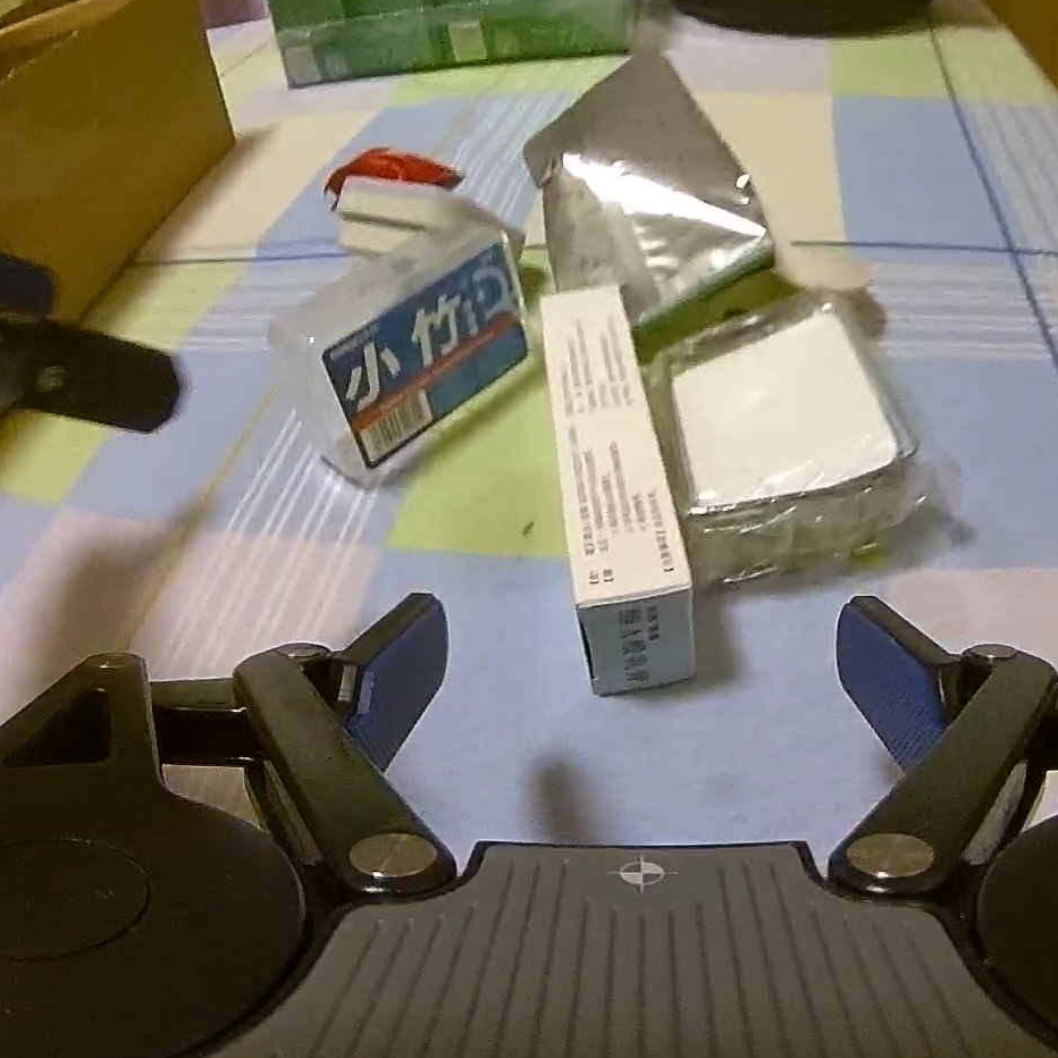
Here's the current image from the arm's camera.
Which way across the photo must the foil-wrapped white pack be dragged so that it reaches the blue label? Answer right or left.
Left

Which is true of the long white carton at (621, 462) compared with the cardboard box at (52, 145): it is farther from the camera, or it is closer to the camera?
Closer

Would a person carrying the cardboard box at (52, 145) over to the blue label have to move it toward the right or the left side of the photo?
Right

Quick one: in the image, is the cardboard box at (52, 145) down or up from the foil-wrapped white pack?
Up

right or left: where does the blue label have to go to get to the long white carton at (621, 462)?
Right

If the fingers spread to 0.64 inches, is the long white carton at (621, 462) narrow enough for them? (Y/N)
N

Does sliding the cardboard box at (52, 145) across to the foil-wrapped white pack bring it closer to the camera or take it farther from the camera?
Closer

